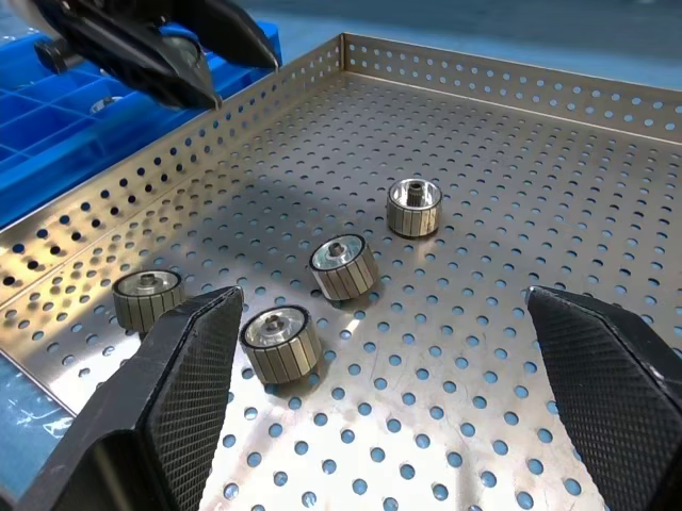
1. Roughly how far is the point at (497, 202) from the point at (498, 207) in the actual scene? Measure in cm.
Approx. 0.4 cm.
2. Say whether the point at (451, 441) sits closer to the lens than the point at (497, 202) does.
Yes.
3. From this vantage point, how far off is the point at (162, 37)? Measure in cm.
Approx. 17.6 cm.
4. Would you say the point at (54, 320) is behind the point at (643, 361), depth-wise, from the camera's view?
Yes.
